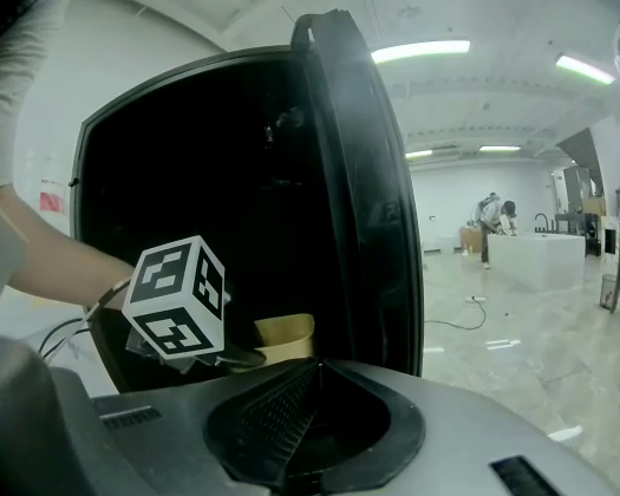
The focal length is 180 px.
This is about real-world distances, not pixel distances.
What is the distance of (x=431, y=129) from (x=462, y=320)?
3864 mm

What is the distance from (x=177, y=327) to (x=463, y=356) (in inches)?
55.08

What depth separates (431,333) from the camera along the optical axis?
1.115m

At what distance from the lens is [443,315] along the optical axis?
1.277 meters

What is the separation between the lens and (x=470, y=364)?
687 mm

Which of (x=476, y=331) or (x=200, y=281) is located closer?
(x=200, y=281)

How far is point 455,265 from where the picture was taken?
2.780 m

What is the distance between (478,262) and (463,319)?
2.464 meters

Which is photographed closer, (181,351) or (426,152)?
(181,351)

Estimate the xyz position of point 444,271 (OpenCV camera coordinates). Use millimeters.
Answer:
(2287, 342, 2565)

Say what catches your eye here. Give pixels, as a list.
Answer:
- open door (358, 190)

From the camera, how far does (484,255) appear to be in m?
2.369

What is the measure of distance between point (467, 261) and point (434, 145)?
8.986ft

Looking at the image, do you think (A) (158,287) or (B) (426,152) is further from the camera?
(B) (426,152)

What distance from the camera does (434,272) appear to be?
8.714 ft

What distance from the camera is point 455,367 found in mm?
715

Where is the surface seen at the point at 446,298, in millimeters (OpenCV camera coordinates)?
(1498, 518, 1594)

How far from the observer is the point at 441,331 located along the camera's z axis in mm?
1102
